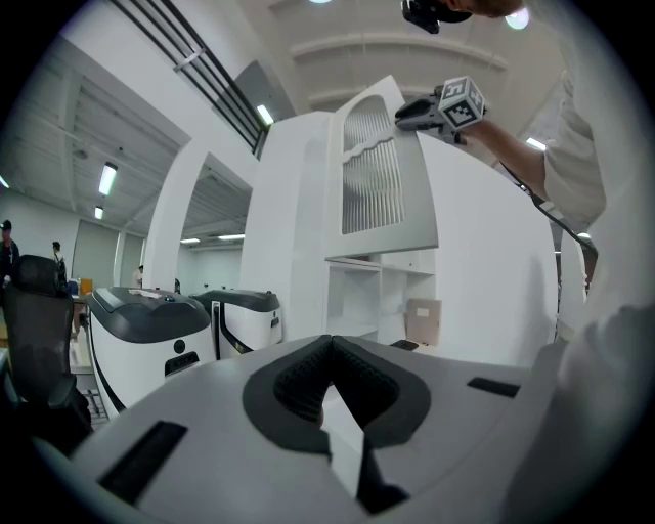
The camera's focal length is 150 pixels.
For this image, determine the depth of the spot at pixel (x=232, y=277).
4.902 m
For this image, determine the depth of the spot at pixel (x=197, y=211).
2.733 m
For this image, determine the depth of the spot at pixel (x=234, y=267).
4.948 m
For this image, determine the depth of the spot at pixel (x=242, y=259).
1.663 m
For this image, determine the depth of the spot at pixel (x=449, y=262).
1.016 m
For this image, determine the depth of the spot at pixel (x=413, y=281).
1.154 m
